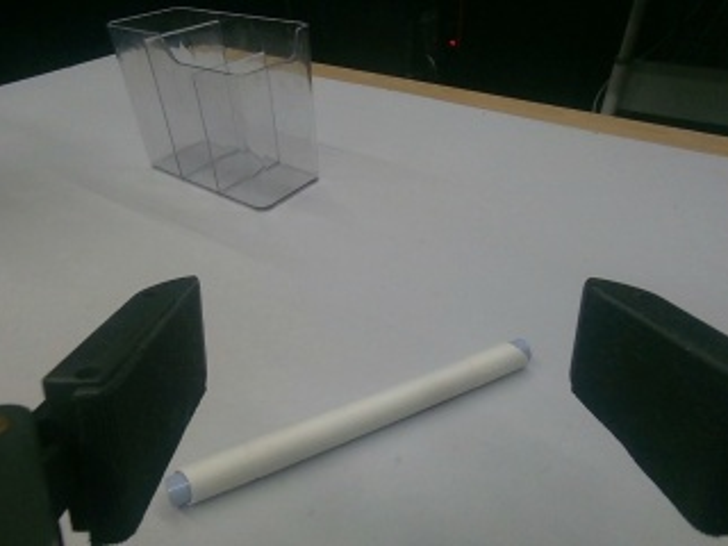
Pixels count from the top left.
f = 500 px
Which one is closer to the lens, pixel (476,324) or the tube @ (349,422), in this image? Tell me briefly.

Closer: the tube @ (349,422)

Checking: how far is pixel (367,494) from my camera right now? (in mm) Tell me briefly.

Depth: 165 mm.

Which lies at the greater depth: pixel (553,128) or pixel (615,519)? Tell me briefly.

pixel (553,128)

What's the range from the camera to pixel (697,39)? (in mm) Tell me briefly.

Around 1485 mm.

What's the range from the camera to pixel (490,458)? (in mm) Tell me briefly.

Estimated at 177 mm.

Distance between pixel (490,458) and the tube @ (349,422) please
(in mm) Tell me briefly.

roughly 51 mm

